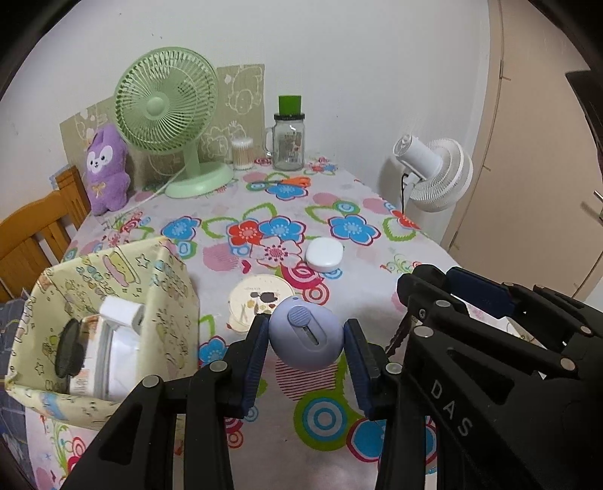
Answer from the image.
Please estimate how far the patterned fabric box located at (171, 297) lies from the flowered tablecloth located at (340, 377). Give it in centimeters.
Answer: Roughly 16.1 centimeters.
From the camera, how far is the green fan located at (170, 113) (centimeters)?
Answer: It's 28.3 centimeters away.
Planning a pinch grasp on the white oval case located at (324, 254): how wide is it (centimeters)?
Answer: 4.6 centimeters or so.
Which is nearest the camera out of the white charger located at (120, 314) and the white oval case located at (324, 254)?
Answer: The white charger is in front.
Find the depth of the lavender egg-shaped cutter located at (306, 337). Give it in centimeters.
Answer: Close to 11.1 centimeters.
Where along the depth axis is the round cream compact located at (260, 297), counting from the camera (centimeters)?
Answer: The camera is 24.6 centimeters from the round cream compact located at (260, 297).
